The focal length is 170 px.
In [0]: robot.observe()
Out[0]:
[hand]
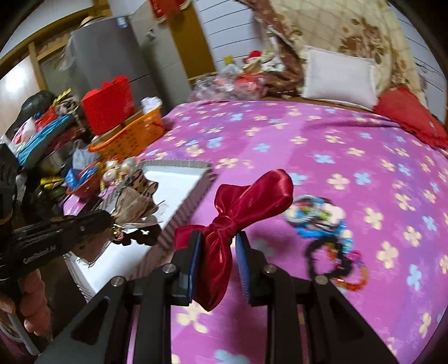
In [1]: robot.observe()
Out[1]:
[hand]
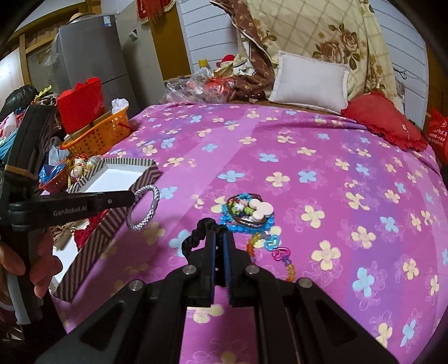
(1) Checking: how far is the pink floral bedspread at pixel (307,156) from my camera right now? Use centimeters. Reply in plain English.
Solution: Its depth is about 32.3cm.
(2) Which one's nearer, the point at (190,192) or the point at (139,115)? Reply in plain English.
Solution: That's the point at (190,192).
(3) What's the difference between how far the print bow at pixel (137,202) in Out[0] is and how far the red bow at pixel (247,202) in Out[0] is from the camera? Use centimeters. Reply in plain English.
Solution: The print bow at pixel (137,202) in Out[0] sits 5.1cm further back.
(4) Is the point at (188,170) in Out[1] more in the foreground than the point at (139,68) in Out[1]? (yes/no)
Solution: Yes.
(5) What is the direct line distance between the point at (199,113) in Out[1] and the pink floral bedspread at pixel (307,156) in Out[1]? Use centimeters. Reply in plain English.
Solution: It comes to 48.3cm.
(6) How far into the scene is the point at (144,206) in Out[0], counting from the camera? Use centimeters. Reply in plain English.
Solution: 17.6cm or so.
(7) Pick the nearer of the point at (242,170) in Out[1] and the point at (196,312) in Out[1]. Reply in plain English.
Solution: The point at (196,312) in Out[1] is closest.
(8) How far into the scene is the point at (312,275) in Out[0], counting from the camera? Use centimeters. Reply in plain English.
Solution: I'd say 16.2cm.
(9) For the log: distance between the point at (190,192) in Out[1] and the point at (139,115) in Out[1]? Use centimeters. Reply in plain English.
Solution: They're about 68.7cm apart.
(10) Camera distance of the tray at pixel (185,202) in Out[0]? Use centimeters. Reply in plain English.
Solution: It's 27.0cm away.
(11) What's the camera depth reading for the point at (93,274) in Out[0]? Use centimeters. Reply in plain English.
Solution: Roughly 24.0cm.
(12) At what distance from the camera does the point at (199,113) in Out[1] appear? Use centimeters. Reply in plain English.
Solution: It's roughly 64.6cm from the lens.
